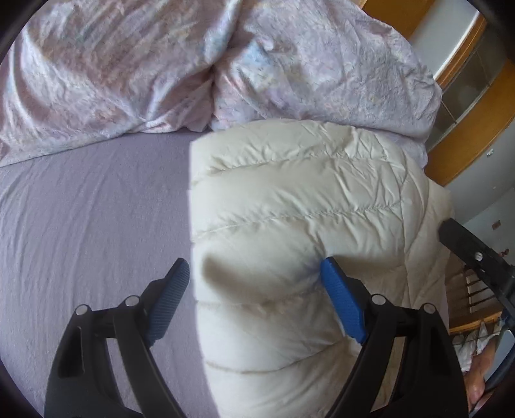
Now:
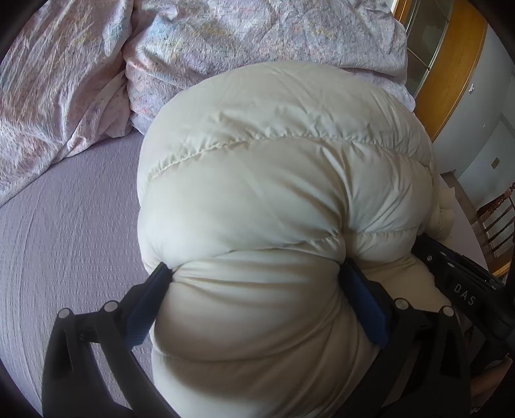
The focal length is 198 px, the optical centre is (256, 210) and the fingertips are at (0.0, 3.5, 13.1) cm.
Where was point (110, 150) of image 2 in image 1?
[186, 140]
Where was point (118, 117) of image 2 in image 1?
[201, 117]
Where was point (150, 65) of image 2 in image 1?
[243, 88]
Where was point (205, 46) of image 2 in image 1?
[288, 88]
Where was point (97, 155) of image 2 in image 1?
[175, 141]
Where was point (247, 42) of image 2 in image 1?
[317, 94]
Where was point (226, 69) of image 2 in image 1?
[296, 110]
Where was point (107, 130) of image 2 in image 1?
[189, 124]
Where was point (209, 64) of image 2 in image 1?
[286, 103]
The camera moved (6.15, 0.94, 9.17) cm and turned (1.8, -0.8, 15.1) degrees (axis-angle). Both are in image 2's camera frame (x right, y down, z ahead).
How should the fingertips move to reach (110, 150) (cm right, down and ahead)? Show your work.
Match in image 1: (186, 140)
Lens distortion: too large to triangulate
Estimated depth ≈ 19.2 cm
Right of the camera ≈ -18.5 cm
Down from the camera ≈ -7.6 cm
From the fingertips = (right, down, depth) − fingertips = (-18.5, -7.6, 19.2) − (0.0, 3.5, 13.1) = (-18.5, -11.1, 6.1) cm
Is that point where the fingertips would close? no
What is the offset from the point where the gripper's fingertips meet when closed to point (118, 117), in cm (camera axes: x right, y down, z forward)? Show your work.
Match in image 1: (201, 117)
Lens distortion: too large to triangulate
Estimated depth ≈ 18.3 cm
Right of the camera ≈ -17.3 cm
Down from the camera ≈ -11.6 cm
From the fingertips = (right, down, depth) − fingertips = (-17.3, -11.6, 18.3) − (0.0, 3.5, 13.1) = (-17.3, -15.1, 5.2) cm
Is that point where the fingertips would close? no
